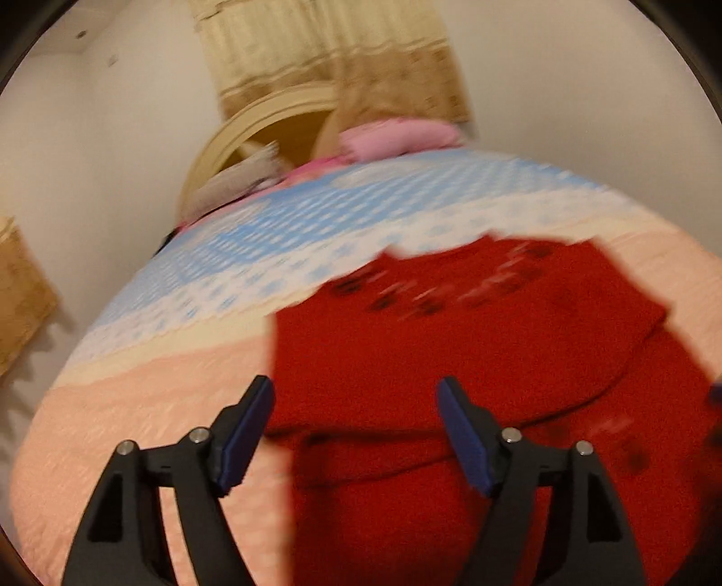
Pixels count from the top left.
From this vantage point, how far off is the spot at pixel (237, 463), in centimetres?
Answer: approx. 6.9 cm
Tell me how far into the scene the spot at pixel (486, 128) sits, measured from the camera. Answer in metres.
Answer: approx. 1.433 m
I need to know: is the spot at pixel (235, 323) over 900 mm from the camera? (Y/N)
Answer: N
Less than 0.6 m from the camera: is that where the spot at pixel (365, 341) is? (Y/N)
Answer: Y
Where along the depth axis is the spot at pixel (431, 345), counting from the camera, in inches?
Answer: approx. 9.1 in
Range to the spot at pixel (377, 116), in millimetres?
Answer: approx. 1344 mm
